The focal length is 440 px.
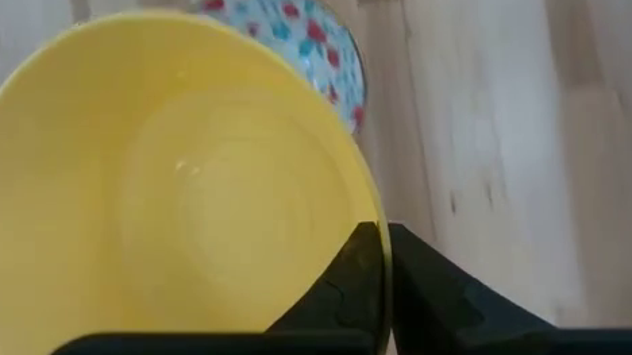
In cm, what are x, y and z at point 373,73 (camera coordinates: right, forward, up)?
(4.3, 32.3, 7.7)

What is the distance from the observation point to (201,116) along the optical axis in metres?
0.144

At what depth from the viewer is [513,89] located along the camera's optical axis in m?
0.302

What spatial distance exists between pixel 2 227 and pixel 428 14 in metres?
0.284

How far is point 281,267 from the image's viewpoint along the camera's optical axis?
14.8cm

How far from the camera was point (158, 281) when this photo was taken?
0.156 m

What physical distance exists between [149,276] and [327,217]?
2.65 inches

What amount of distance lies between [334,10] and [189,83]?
0.221m

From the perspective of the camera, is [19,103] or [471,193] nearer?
[19,103]

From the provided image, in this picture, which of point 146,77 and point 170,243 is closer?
point 146,77

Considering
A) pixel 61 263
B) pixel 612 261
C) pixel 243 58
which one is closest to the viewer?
pixel 243 58

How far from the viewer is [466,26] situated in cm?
30.8

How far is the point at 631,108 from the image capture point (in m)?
0.286

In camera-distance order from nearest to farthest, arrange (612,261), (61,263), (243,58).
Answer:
(243,58), (61,263), (612,261)

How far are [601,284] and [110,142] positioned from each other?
315 mm

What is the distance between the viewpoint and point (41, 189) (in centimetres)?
14.0

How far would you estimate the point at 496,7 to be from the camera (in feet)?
0.993

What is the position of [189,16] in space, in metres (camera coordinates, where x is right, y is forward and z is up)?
(-0.029, 0.102, 0.037)

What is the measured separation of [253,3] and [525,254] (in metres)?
0.247

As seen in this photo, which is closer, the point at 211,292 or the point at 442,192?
the point at 211,292

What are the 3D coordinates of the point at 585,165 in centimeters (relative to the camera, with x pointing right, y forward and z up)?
(18.7, 29.3, 0.8)

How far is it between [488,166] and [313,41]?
0.151m

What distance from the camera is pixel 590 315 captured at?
0.296 metres
